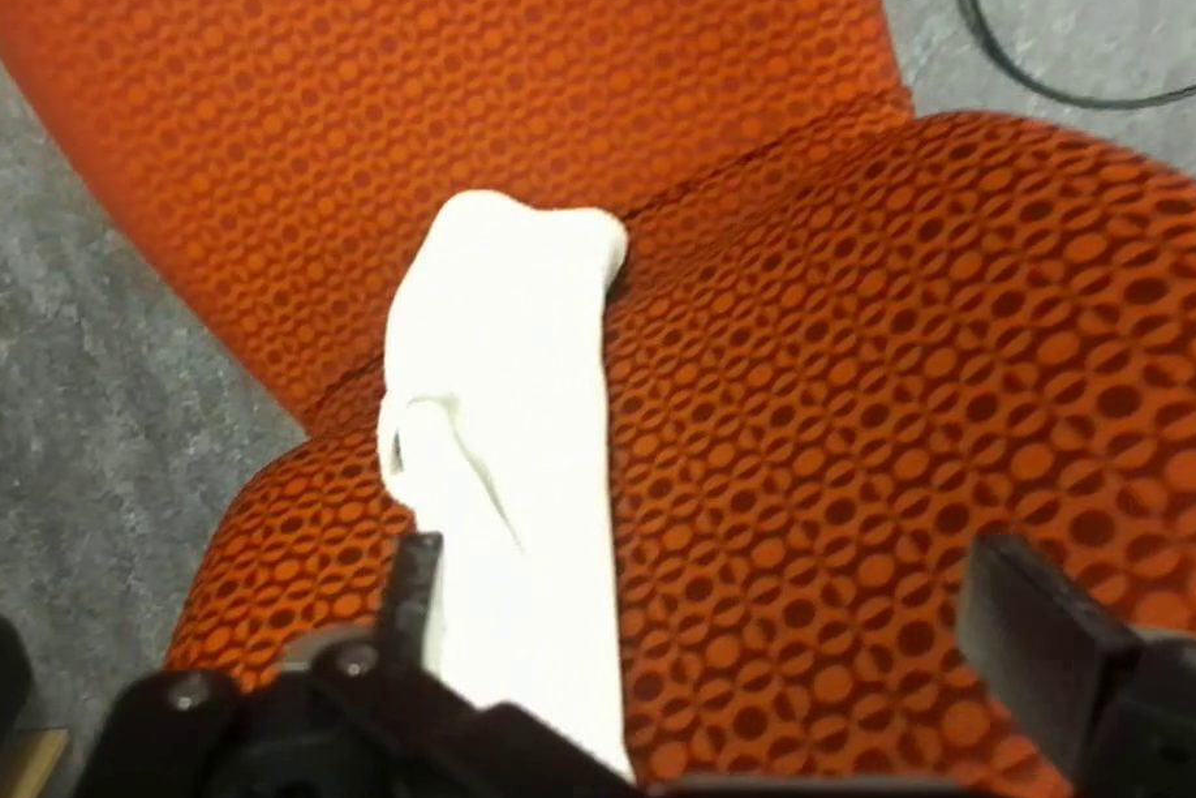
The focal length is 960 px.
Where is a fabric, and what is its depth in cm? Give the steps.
Position in the image: (511, 351)
Edge pixels: (386, 487), (608, 485)
Size in the image = √((608 − 386)² + (487 − 485)²) = 222 px
Real size ≈ 10.3 cm
Depth = focal length × real size / size in the image = 960 × 10.3 / 222 = 44.5 cm
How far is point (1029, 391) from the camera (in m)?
0.31
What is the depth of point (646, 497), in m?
0.40
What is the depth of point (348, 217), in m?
0.65
